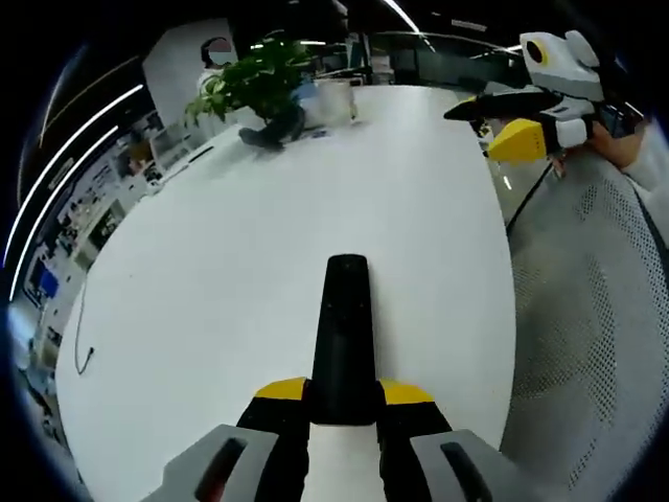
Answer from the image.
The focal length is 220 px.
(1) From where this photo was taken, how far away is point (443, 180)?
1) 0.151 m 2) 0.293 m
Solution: 2
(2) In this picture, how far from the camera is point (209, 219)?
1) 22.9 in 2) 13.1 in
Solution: 2
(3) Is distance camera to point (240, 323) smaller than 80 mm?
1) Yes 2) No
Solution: 2
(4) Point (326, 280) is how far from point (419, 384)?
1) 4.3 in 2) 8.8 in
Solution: 1
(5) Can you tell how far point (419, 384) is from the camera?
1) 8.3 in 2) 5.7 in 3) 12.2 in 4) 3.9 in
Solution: 2
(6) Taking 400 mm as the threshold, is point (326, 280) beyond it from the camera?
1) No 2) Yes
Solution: 1
